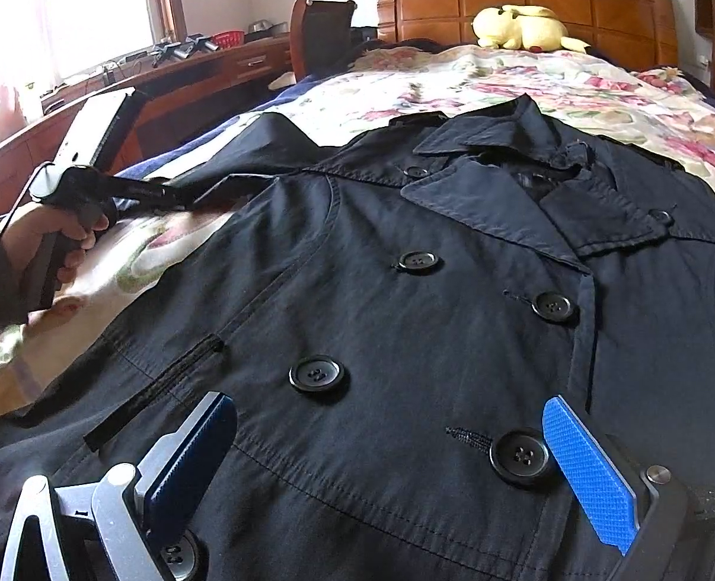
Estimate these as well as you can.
**Checking: how far is the large button at [520, 459] from my camera right now?**
around 0.102 m

**Checking: how far is pixel [297, 99] from my camera right now?**
around 0.871 m

**Checking: how far is the floral blanket at [600, 84] from my camera right now?**
around 0.767 m

**Checking: how far is pixel [653, 140] from my camera right now?**
around 0.403 m

**Checking: how far is pixel [345, 434] from my camera right now?**
around 0.125 m

**Checking: how far is the dark coat at [452, 303] from my camera right now?**
around 0.172 m

**What's the z-distance of pixel [369, 213] from the camera?**
around 0.256 m

